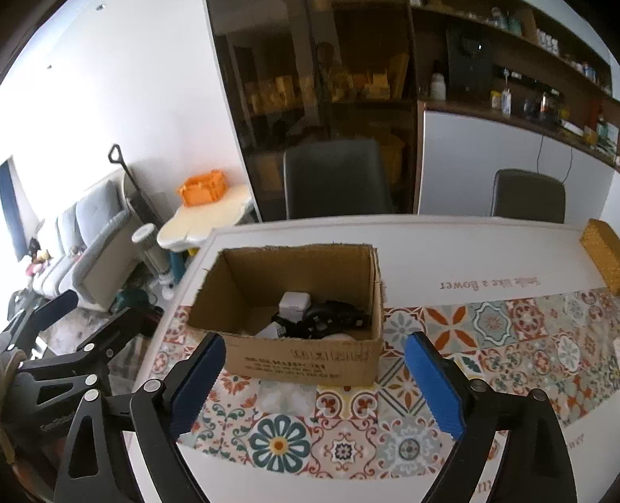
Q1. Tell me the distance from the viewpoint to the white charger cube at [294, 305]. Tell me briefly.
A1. I'd say 37.2 centimetres.

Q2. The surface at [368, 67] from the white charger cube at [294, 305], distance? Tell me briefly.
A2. Around 120.4 centimetres, point to point.

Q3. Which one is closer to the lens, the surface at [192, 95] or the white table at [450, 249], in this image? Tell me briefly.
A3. The white table at [450, 249] is closer to the camera.

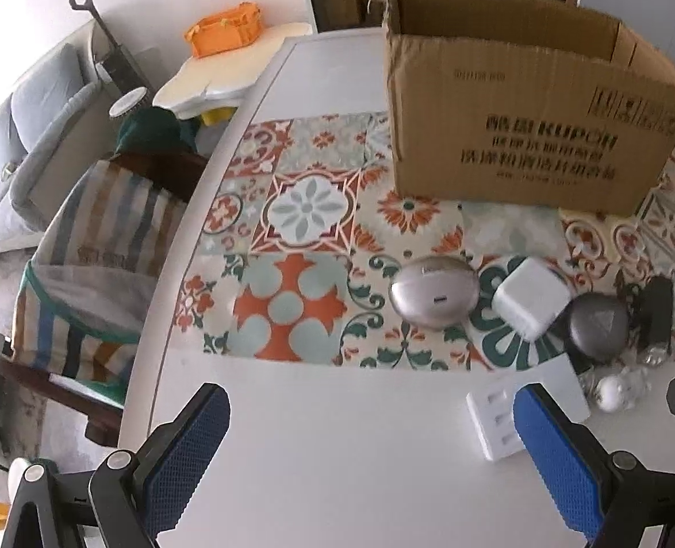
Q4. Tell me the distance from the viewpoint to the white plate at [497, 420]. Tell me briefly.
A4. I'd say 18.6 centimetres.

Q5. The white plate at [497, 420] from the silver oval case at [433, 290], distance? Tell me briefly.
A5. Around 9.3 centimetres, point to point.

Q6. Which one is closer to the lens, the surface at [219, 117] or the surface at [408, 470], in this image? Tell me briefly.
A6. The surface at [408, 470] is closer to the camera.

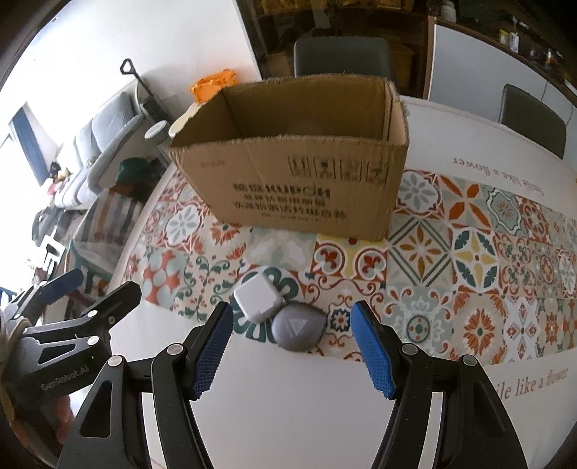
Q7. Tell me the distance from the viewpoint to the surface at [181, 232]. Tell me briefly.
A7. I'd say 34.0 centimetres.

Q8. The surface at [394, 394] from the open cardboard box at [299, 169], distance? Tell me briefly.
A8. Around 17.4 centimetres, point to point.

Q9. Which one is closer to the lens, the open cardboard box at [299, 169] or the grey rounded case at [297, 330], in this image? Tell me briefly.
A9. The open cardboard box is closer to the camera.

